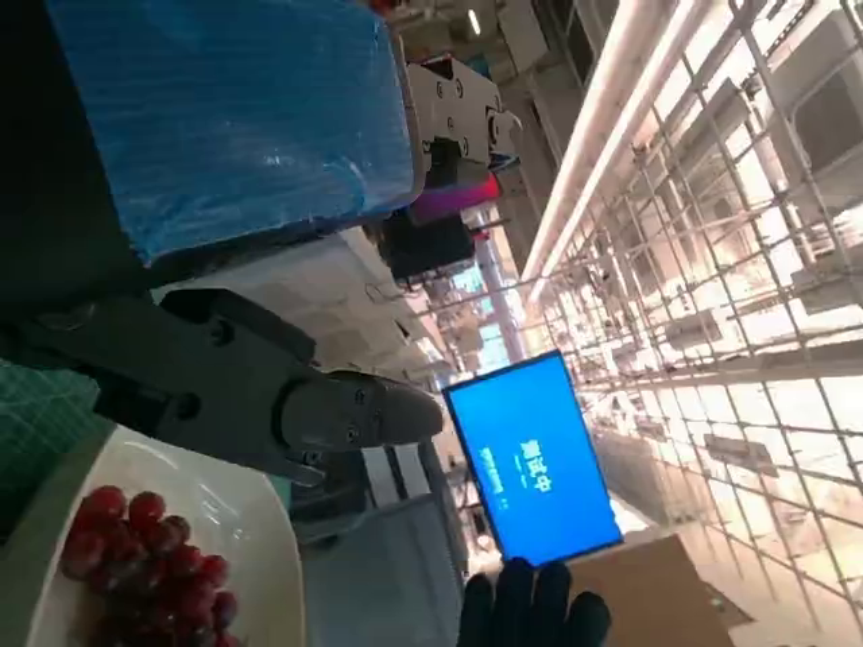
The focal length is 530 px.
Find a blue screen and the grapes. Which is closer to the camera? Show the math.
Blue screen: at (531, 457), depth ≈ 141.0 cm
Grapes: at (149, 551), depth ≈ 25.8 cm
Comparison: 25.8 < 141.0
Closer to the camera: grapes
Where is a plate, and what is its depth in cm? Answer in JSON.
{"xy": [256, 526], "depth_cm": 40.9}
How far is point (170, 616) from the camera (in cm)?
25.9
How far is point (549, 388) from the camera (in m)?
1.42
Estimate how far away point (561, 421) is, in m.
1.41
